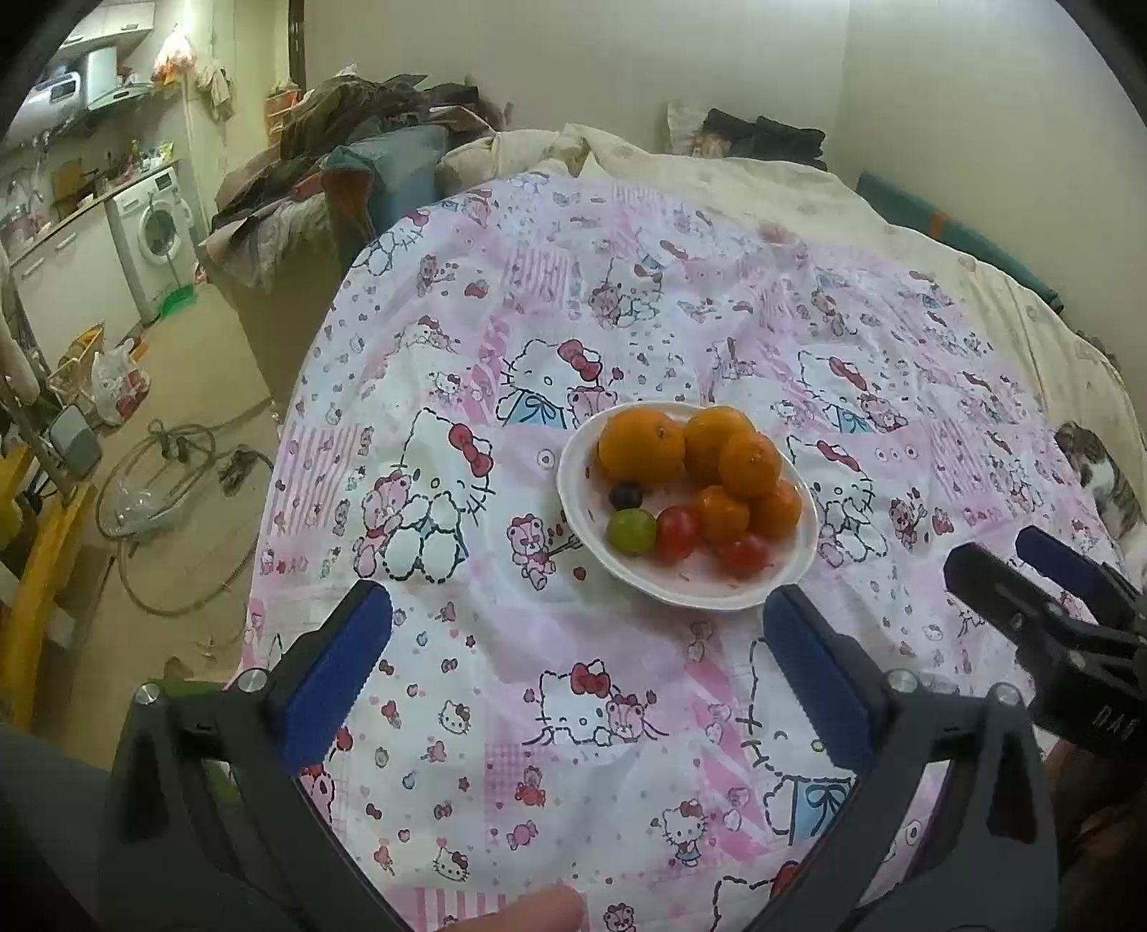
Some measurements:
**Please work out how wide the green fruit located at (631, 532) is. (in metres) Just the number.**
0.032

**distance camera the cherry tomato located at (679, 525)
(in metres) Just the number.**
0.283

